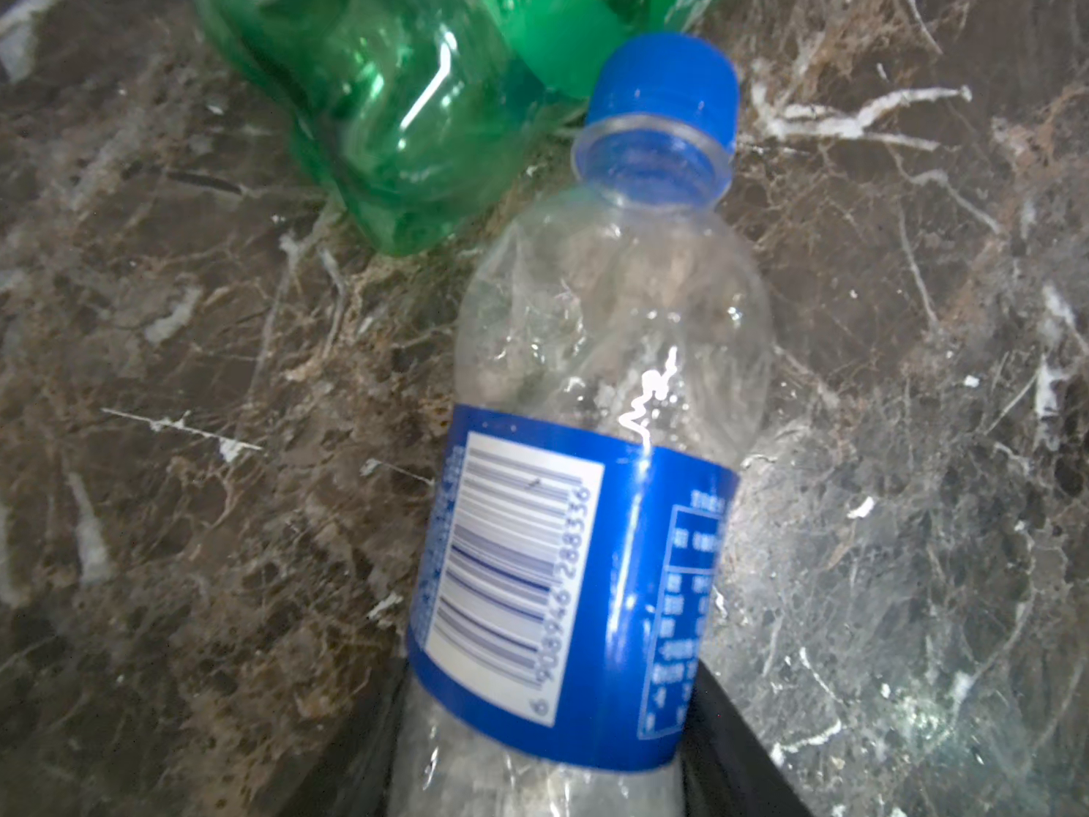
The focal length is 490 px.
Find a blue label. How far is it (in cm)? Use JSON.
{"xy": [558, 615], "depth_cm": 6.7}
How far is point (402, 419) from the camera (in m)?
0.12
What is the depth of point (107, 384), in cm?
11.3
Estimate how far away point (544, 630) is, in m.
0.07
